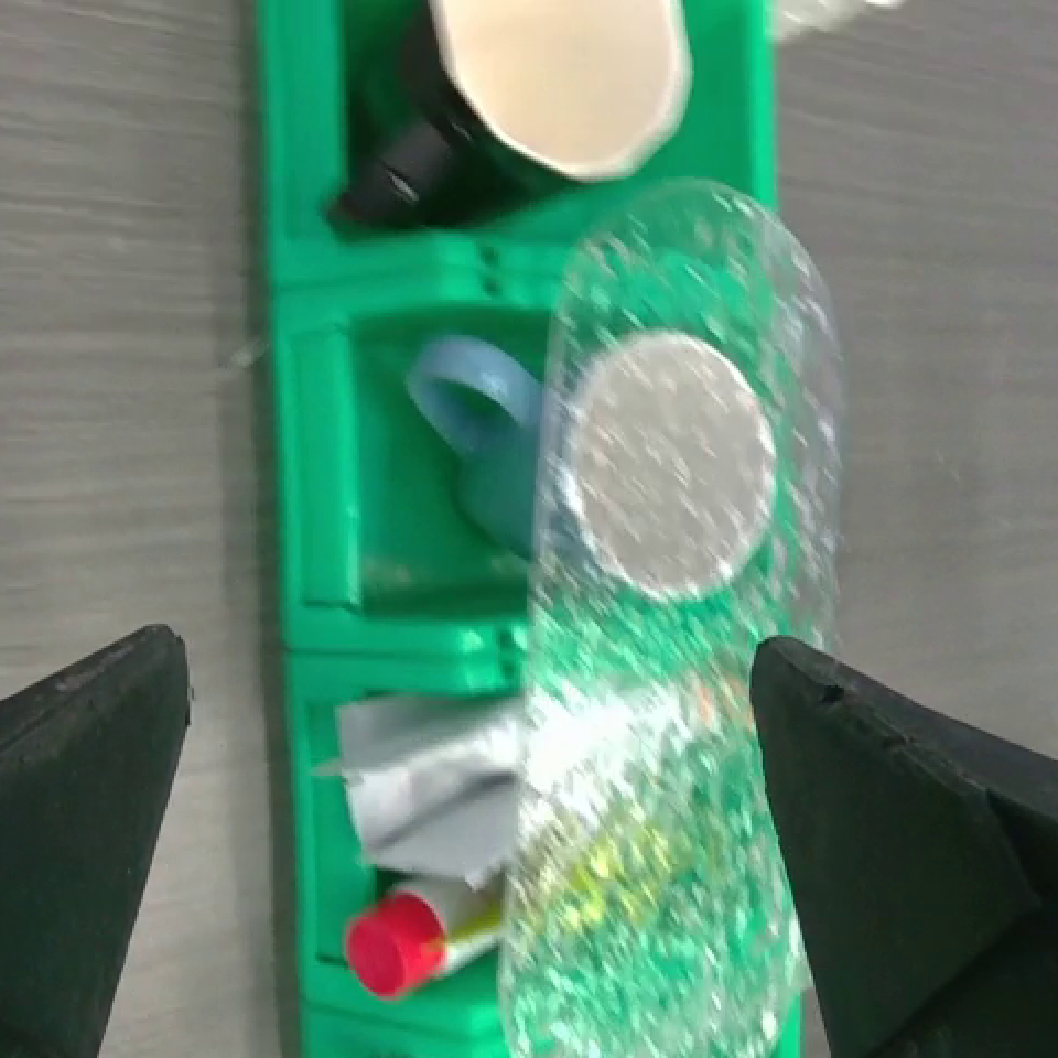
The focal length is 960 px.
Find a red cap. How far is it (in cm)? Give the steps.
Location: (395, 935)
Edge pixels: (350, 967), (439, 923)
Size in pixels = √((439 - 350)² + (967 - 923)²) = 99 px
True size ≈ 3.2 cm
Depth = focal length · true size / size in pixels = 960 · 3.2 / 99 = 31.0 cm
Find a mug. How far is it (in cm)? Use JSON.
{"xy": [525, 93], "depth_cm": 26.5}
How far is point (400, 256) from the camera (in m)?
0.30
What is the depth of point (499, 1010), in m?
0.30
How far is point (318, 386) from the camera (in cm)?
31.3
